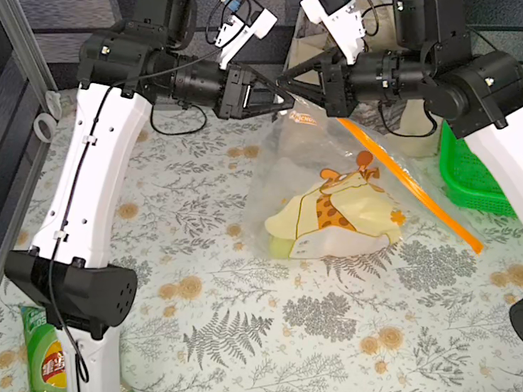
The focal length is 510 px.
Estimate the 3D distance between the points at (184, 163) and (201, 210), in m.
0.14
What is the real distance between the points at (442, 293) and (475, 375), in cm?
14.5
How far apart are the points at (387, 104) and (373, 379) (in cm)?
49.0
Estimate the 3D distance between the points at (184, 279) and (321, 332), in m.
0.27
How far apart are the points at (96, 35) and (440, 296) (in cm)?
73.5
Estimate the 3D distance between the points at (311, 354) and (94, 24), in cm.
79.3
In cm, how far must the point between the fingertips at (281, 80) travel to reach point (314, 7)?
11.5
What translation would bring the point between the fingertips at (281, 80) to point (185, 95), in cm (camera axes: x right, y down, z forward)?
-11.5, 2.4, -4.0
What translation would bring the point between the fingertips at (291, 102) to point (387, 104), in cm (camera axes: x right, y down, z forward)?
11.2, 0.9, -6.6
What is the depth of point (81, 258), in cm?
48.8
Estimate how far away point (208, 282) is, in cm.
95.4
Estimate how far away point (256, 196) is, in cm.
80.7
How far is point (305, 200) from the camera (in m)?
0.84
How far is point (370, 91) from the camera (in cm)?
58.3
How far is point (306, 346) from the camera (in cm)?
88.1
